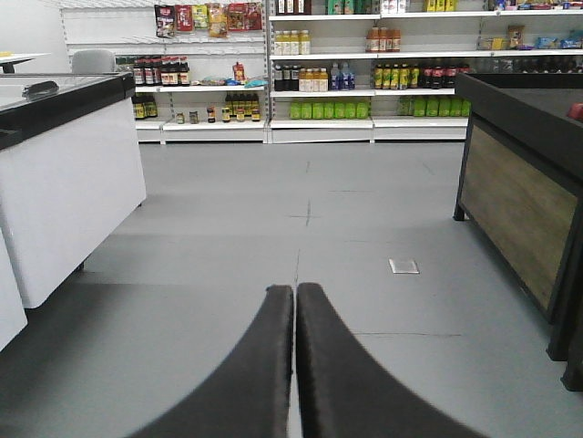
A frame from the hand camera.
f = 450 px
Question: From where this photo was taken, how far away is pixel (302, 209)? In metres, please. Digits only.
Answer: 2.63

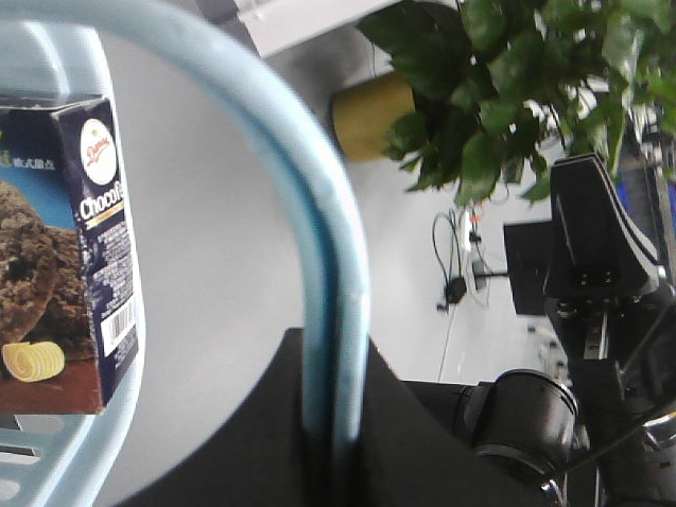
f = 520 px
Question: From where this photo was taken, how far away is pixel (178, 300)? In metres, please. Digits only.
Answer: 1.23

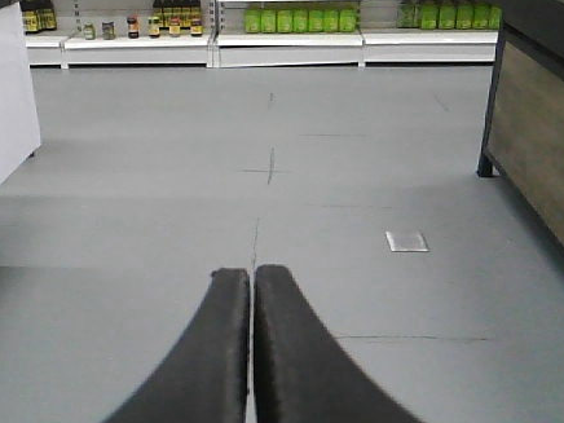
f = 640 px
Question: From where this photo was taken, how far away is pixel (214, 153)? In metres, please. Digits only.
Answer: 2.69

